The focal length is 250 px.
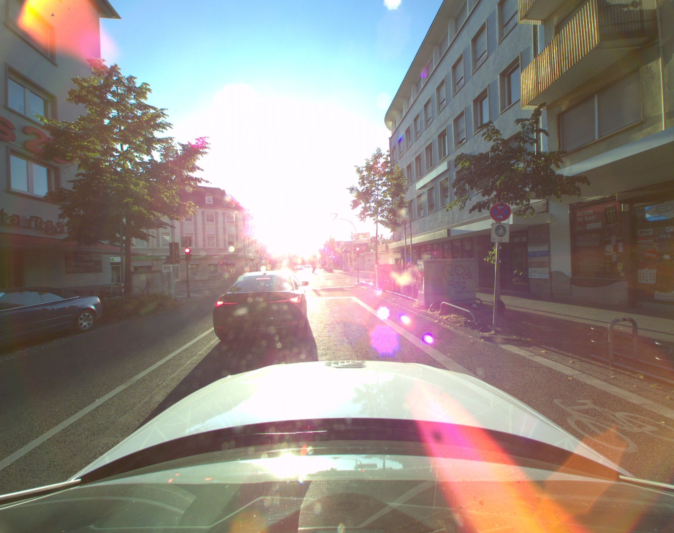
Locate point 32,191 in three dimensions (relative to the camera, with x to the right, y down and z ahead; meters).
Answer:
(-12.63, -2.97, 10.31)

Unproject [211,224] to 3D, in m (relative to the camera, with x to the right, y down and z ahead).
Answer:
(-20.24, -6.24, 39.10)

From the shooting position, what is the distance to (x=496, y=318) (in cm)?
630

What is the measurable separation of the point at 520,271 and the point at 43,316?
57.9 ft

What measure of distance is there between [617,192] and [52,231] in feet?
67.7

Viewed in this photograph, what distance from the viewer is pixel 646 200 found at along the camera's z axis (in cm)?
663

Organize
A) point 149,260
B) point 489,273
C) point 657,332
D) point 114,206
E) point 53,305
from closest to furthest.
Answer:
1. point 657,332
2. point 53,305
3. point 114,206
4. point 489,273
5. point 149,260

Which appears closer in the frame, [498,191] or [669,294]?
[498,191]

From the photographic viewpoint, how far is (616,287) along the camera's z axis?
7.41 metres

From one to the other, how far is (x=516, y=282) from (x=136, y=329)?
16.0 meters

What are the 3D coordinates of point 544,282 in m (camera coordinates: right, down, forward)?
(7.75, 0.67, 9.64)

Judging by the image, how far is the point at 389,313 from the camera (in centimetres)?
803

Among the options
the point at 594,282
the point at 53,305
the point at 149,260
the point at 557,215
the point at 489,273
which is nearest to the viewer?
the point at 53,305

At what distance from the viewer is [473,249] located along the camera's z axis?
13.7 metres

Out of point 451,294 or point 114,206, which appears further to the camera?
point 114,206

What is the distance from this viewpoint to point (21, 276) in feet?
31.7

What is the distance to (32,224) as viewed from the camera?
10.1 m

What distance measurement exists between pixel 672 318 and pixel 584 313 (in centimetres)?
143

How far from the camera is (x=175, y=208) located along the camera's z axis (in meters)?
10.3

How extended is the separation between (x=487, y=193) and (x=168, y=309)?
12.5m

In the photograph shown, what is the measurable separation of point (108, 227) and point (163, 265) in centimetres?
3074

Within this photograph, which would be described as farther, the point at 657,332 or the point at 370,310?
the point at 370,310

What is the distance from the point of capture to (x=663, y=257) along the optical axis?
6428 mm
